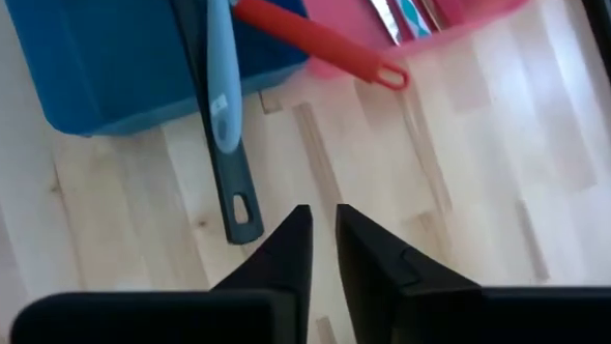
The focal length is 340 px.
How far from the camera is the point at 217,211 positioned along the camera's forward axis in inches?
11.18

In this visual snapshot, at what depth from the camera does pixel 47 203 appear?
0.861ft

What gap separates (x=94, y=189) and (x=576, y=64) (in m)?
0.478

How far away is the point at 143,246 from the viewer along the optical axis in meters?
0.273

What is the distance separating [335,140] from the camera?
304 millimetres

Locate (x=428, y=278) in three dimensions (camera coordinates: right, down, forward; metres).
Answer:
(0.022, 0.019, 0.061)

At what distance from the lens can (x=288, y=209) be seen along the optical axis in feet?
0.965

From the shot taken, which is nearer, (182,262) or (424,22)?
(182,262)

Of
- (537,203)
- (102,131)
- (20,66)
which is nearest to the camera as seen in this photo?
(102,131)

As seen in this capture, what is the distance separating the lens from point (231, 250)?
0.285 m

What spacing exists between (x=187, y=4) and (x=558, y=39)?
366mm

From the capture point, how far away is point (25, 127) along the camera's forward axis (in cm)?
26.2

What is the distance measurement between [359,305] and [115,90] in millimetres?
275

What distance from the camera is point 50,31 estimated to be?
0.784 ft

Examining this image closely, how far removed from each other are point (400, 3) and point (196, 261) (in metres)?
0.294

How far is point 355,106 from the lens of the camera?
30.9 centimetres

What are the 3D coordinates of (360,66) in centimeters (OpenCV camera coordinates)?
(3.6, -6.8, 21.6)

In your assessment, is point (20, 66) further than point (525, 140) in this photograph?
No

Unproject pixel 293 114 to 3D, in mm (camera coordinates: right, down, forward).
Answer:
(-11, -51, 299)

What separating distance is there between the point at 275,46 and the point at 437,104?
0.162 metres

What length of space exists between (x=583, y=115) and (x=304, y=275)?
0.406 m

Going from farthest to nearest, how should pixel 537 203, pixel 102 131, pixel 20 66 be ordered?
1. pixel 537 203
2. pixel 20 66
3. pixel 102 131

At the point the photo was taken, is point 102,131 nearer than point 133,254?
Yes
